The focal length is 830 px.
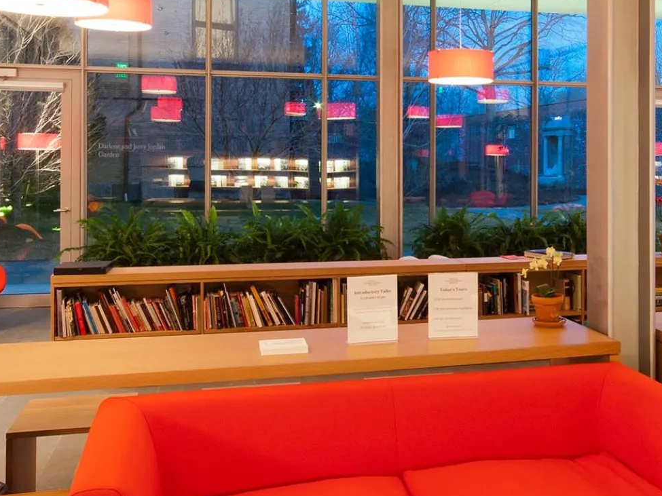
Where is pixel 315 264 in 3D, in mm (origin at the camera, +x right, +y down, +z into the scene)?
(-94, 92, 6349)

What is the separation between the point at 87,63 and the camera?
8715mm

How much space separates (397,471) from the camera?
130 inches

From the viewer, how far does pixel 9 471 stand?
146 inches

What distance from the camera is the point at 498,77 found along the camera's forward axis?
938cm

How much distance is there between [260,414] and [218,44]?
251 inches

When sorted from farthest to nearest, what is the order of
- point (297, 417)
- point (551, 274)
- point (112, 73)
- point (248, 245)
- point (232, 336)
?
point (112, 73), point (248, 245), point (551, 274), point (232, 336), point (297, 417)

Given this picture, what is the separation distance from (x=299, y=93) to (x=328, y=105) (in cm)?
35

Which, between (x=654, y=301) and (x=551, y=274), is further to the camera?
(x=551, y=274)

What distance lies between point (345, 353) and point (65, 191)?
6203 millimetres

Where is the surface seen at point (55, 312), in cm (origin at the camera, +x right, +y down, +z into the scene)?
(-184, 39, 604)

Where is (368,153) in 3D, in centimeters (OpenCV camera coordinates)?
(44, -108, 917)

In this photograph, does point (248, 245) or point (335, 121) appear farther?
point (335, 121)

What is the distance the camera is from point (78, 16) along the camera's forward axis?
3.89 m

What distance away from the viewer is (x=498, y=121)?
31.1ft

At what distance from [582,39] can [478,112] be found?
169cm

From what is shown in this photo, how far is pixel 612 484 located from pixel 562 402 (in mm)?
440

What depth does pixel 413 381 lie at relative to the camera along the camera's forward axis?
3.33 meters

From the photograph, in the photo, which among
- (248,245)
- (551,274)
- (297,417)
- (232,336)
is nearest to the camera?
(297,417)

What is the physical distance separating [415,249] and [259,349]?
5.13 m

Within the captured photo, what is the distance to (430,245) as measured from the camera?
8243 millimetres

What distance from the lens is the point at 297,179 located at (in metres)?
9.17

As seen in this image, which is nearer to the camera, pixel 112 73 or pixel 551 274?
pixel 551 274
